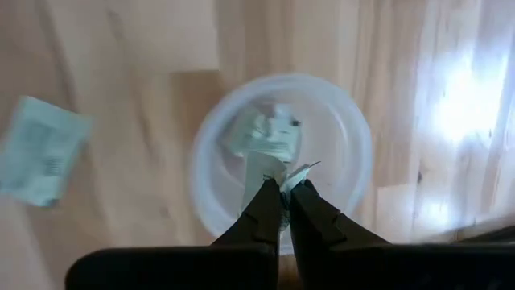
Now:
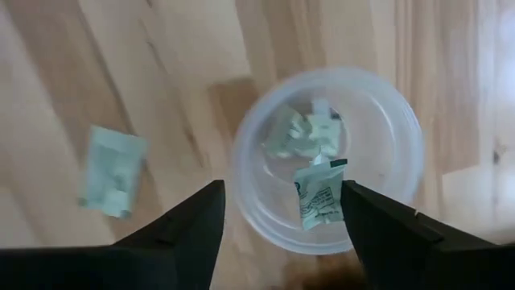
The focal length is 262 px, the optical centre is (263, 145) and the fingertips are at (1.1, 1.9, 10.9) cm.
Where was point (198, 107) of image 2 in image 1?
[157, 95]
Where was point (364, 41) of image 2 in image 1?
[329, 54]
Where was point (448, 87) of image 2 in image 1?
[391, 110]
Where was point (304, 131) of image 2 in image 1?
[265, 133]
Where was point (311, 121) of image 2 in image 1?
[272, 124]
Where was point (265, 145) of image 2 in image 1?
[225, 142]
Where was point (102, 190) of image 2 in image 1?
[26, 174]
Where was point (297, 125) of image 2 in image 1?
[260, 126]
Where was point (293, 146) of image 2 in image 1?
[252, 146]
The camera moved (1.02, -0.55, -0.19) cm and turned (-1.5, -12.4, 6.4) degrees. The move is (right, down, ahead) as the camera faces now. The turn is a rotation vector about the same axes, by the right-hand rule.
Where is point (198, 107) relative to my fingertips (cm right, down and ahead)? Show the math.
In image 1: (157, 95)
Lens distortion: small
With the camera's turn undone = (157, 95) rotated by (1.5, 12.4, -6.4) degrees = (213, 100)
Shift in x = 213 - 198 = 15 px
Pixels from centre = 213 - 263 = -50 px
Depth = (focal length * move right - pixels from centre * move ahead) / shift = (262 * 1.02 - (-50) * (-0.19)) / 15 = (267.24 - 9.5) / 15 = 257.74 / 15 = 17.2 cm
Right of the camera = (x - centre x) * depth / focal length = (198 - 263) * 17.2 / 262 = -4.3 cm
Down from the camera = (y - centre y) * depth / focal length = (107 - 145) * 17.2 / 262 = -2.5 cm
From the fingertips = (right, down, depth) - fingertips = (-4.3, -2.5, 17.2) - (1.1, 1.9, 10.9) = (-5.4, -4.4, 6.3) cm
Would the fingertips close on that exact spot? no
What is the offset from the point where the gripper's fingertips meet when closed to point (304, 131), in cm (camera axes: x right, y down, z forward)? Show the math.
In image 1: (265, 133)
Lens distortion: small
With the camera's turn undone = (265, 133) rotated by (1.5, 12.4, -6.4) degrees = (321, 122)
Shift in x = 321 - 304 = 17 px
Pixels from centre = 321 - 263 = 58 px
Depth = (focal length * move right - pixels from centre * move ahead) / shift = (262 * 1.02 - 58 * (-0.19)) / 17 = (267.24 - (-11.02)) / 17 = 278.26 / 17 = 16.4 cm
Right of the camera = (x - centre x) * depth / focal length = (304 - 263) * 16.4 / 262 = 2.6 cm
Down from the camera = (y - centre y) * depth / focal length = (131 - 145) * 16.4 / 262 = -0.9 cm
From the fingertips = (right, down, depth) - fingertips = (2.6, -0.9, 16.4) - (1.1, 1.9, 10.9) = (1.5, -2.8, 5.5) cm
Would the fingertips close on that exact spot? no
